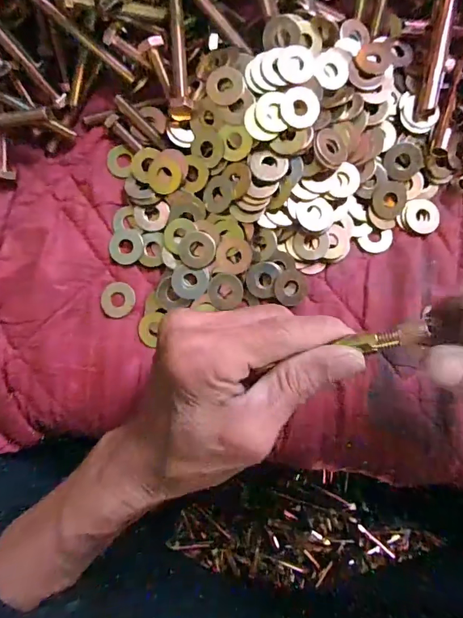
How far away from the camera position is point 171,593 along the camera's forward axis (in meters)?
0.615

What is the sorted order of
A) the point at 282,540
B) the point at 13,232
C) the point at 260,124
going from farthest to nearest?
the point at 282,540, the point at 13,232, the point at 260,124

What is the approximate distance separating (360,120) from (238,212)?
0.338 feet

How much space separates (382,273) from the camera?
295 millimetres

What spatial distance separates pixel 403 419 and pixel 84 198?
0.274 meters

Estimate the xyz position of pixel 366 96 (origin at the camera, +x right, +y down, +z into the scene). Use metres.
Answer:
(0.091, -0.143, 0.284)

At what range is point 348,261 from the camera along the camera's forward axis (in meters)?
0.298

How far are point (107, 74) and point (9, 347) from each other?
0.205 metres

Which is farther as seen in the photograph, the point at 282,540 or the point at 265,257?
the point at 282,540

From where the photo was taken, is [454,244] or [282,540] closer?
[454,244]

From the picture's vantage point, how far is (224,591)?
2.077ft

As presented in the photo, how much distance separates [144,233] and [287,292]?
0.355 feet

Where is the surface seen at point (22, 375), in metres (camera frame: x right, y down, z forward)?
(-0.145, 0.046, 0.294)

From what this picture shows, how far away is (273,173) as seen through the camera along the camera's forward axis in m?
0.274

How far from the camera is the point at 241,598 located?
2.080 feet

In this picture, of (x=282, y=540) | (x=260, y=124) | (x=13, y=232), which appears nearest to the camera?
(x=260, y=124)

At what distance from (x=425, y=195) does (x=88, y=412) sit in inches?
11.08

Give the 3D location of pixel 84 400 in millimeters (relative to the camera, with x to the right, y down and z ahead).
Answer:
(-102, 64, 294)

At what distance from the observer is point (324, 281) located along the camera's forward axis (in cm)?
29.7

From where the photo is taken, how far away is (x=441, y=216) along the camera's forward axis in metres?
0.301

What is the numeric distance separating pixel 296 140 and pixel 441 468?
24.3 centimetres

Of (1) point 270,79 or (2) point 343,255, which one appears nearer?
(1) point 270,79

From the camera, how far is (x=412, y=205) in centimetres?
29.6
